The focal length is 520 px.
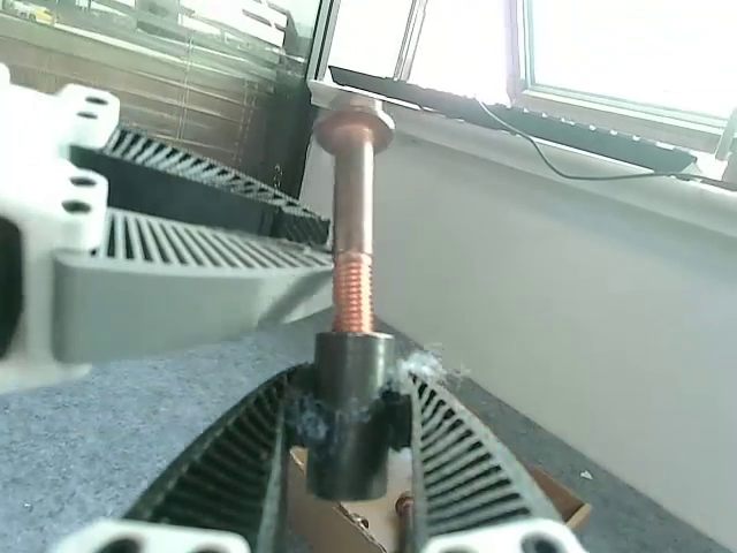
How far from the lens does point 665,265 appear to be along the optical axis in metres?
0.446

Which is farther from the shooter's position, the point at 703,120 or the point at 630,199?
the point at 703,120

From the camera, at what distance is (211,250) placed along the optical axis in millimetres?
114

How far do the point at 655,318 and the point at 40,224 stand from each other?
0.474 m

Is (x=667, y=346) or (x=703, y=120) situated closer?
(x=667, y=346)

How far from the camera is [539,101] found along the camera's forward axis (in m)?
0.957

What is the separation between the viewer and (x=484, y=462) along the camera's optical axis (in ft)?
0.296

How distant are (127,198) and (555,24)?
3.047 ft

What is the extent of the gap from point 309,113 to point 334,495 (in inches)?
27.17

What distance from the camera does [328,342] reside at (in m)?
0.112

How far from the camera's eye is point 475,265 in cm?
58.4

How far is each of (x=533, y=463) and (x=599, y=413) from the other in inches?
3.27

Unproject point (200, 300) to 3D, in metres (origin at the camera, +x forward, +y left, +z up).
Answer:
(0.108, 0.038, -0.005)

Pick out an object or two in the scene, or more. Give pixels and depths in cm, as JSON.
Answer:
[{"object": "sleeve", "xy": [348, 415], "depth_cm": 10.4}]

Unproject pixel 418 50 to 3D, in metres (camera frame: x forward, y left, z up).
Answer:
(0.812, -0.057, 0.353)

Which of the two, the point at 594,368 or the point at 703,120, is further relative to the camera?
the point at 703,120

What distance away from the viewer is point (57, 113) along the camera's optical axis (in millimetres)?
118

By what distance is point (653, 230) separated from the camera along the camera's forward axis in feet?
1.474
